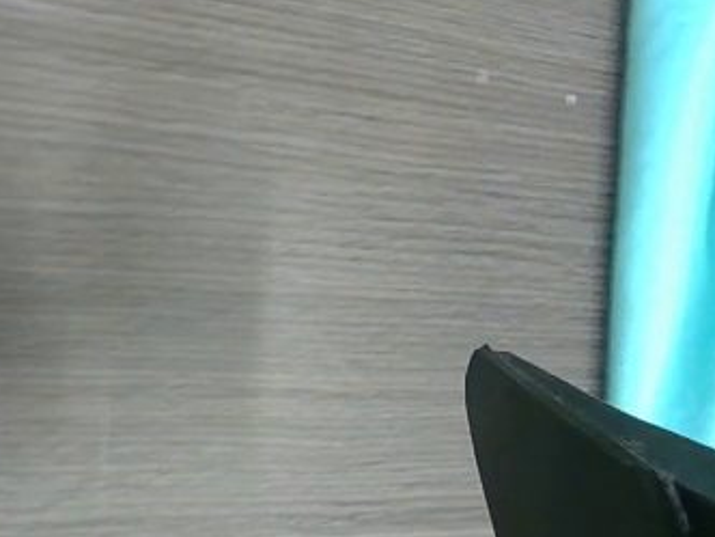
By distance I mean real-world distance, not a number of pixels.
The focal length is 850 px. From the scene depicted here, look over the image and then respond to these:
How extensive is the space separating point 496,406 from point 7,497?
0.457 ft

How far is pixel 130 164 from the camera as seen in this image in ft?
0.712

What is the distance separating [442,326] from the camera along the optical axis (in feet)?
0.877

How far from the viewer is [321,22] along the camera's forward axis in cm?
23.8

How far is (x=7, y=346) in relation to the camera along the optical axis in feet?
0.679

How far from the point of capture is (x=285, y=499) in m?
0.249

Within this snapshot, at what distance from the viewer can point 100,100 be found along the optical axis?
212mm

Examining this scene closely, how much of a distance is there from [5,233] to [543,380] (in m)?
0.141

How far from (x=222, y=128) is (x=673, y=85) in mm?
151

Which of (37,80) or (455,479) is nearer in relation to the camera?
(37,80)

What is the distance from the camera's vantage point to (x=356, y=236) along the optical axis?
25.0cm

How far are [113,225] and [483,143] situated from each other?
11.7 centimetres

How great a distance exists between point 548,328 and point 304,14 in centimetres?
12.9

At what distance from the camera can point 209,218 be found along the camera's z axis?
0.751 feet

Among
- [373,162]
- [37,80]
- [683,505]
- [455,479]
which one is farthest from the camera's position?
[455,479]

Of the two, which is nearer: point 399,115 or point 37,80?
point 37,80

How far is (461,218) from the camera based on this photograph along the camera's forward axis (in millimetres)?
266

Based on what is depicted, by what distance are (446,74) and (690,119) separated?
8.8 cm

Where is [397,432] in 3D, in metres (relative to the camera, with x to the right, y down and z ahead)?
(0.012, 0.050, 0.264)

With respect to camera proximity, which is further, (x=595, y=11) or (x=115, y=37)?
(x=595, y=11)

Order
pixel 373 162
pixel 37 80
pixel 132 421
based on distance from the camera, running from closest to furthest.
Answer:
pixel 37 80, pixel 132 421, pixel 373 162

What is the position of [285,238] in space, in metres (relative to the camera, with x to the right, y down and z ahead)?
(-0.021, -0.009, 0.240)

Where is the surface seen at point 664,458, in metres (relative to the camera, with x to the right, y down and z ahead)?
(0.033, 0.021, 0.098)
